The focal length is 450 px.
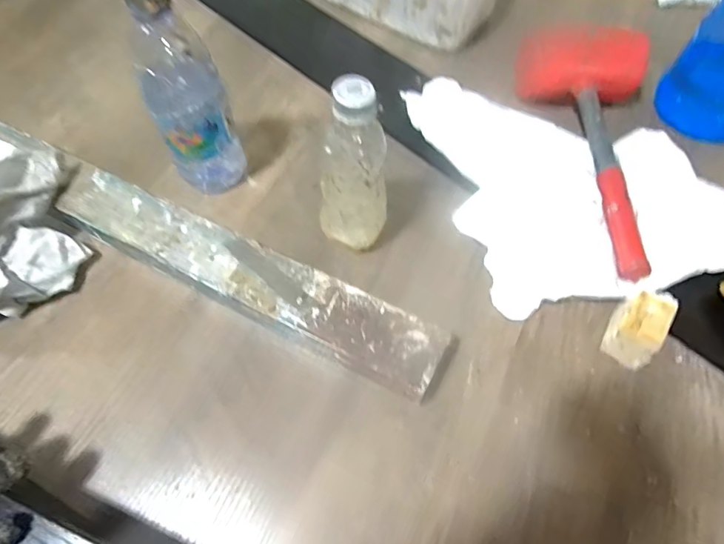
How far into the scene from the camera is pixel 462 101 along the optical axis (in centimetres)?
49.9

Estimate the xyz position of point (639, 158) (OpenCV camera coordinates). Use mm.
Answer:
(274, -111, 441)

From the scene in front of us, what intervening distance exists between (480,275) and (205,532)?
0.31m

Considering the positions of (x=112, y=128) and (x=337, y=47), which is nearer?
(x=112, y=128)

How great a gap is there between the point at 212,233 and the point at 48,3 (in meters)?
0.53

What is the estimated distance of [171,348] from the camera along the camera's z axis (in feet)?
1.28

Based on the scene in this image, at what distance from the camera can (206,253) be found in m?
0.40

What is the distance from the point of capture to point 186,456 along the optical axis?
35.1 cm

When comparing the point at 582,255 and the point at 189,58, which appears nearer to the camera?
the point at 189,58

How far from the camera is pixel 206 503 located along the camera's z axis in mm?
334

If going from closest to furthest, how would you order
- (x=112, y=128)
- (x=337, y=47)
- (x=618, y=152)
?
1. (x=618, y=152)
2. (x=112, y=128)
3. (x=337, y=47)

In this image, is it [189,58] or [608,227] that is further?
[608,227]

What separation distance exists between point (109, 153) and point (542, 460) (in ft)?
1.78

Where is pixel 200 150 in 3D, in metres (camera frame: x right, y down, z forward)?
(-0.149, -0.112, 0.413)

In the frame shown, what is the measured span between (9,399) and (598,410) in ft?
1.61

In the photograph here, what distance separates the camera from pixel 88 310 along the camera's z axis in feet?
1.33

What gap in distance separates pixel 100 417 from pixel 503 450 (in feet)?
1.07

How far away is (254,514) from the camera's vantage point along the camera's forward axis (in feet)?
1.09

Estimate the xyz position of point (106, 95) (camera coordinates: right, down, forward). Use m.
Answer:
(-0.315, -0.217, 0.553)

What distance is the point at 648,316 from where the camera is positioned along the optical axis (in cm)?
36.7

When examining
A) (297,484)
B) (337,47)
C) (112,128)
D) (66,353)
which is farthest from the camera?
(337,47)

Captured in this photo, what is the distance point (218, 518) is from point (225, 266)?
0.645 feet

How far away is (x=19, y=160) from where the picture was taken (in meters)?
0.39
